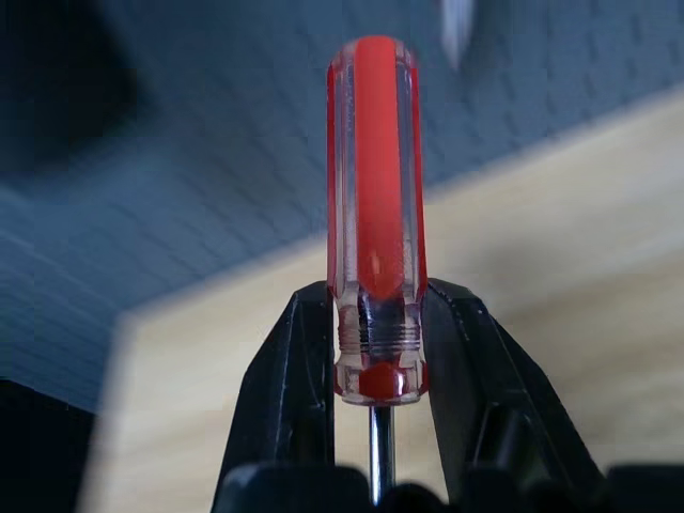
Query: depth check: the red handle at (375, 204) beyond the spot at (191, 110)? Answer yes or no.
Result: No
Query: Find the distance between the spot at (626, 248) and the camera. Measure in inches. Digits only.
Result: 8.5
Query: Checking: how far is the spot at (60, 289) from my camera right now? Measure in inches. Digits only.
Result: 13.0
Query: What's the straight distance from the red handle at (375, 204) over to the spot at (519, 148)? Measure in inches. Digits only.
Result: 8.7
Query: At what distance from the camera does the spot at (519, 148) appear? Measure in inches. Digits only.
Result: 11.1
